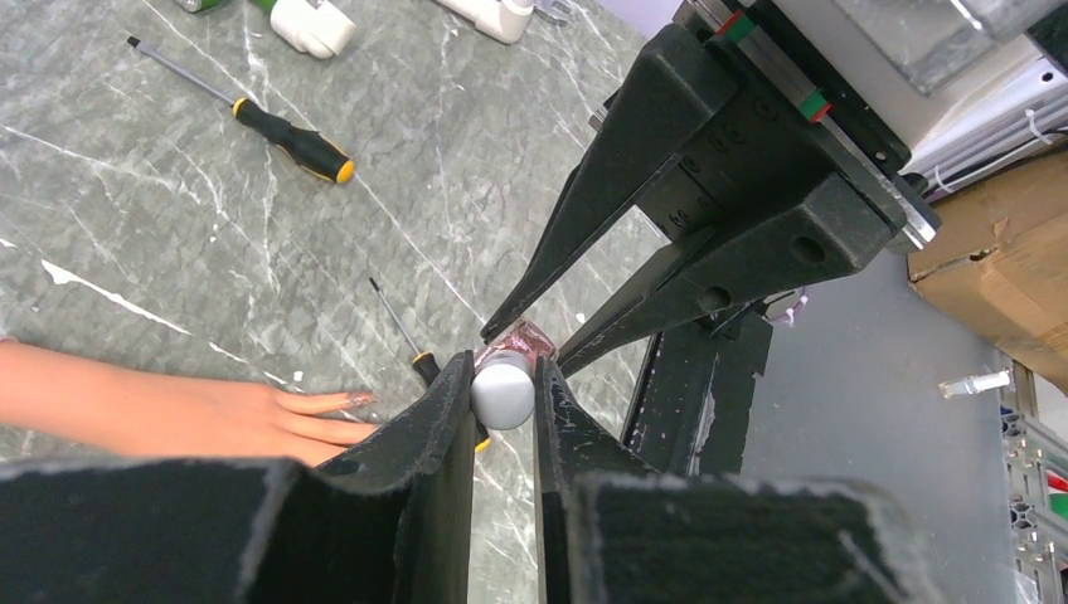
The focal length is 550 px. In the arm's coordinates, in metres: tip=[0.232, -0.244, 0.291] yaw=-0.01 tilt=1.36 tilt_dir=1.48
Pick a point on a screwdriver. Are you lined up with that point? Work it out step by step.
Screwdriver: at (309, 150)
Spot straight below the gripper: (510, 369)
Offset right in the picture ~ -0.091 m
Offset up in the picture ~ 0.247 m
Picture right, in the arm's axes = (cos(yaw), sin(yaw)) = (cos(-0.01), sin(-0.01)) = (1.000, -0.010)
Picture up, in the arm's axes = (-sin(yaw), cos(yaw)) = (0.010, 1.000)
Move = offset right * picture right + offset up * picture up = -0.091 * (1.000, -0.010) + 0.247 * (0.010, 1.000) = (-0.089, 0.248) m
Goal = tip + move = (0.232, -0.244) + (-0.089, 0.248) = (0.143, 0.004) m
Length of the move = sqrt((-0.089)**2 + 0.248**2) = 0.263 m
Lined up (within 0.02 m)? 0.263 >= 0.02, so no
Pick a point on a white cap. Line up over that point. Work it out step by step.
White cap: at (501, 389)
Spot straight below the gripper: (510, 369)
Offset right in the picture ~ -0.009 m
Offset up in the picture ~ -0.013 m
Picture right, in the arm's axes = (cos(yaw), sin(yaw)) = (cos(-0.01), sin(-0.01)) = (1.000, -0.010)
Picture up, in the arm's axes = (-sin(yaw), cos(yaw)) = (0.010, 1.000)
Move = offset right * picture right + offset up * picture up = -0.009 * (1.000, -0.010) + (-0.013) * (0.010, 1.000) = (-0.009, -0.013) m
Goal = tip + move = (0.232, -0.244) + (-0.009, -0.013) = (0.223, -0.257) m
Length of the move = sqrt((-0.009)**2 + (-0.013)**2) = 0.016 m
Lined up before moving (within 0.02 m)? 0.016 < 0.02, so yes
